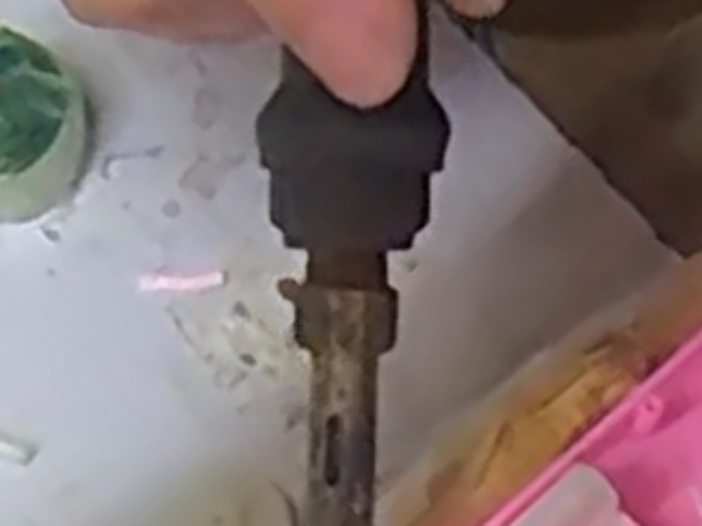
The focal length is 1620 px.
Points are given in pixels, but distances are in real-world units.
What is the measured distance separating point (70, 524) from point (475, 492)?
0.258ft

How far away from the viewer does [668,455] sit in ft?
0.799

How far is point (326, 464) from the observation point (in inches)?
7.83

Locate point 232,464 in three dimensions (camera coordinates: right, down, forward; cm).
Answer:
(-2.0, 3.5, 27.7)

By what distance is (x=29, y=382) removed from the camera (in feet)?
0.936

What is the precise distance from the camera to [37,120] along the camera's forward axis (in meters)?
0.290

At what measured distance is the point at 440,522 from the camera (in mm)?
231

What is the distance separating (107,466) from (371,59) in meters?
0.121

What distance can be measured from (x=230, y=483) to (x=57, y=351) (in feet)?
0.137

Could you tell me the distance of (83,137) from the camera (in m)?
0.301

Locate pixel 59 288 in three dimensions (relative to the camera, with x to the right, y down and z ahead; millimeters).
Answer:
(-54, 5, 294)

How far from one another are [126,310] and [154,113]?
40mm

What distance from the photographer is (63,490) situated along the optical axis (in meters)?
0.277

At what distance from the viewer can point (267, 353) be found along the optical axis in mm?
288

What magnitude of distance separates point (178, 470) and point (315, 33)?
0.385ft

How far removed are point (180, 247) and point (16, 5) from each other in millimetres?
66

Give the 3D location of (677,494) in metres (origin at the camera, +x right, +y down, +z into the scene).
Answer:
(0.048, 0.034, 0.241)

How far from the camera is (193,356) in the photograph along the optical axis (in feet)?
0.944
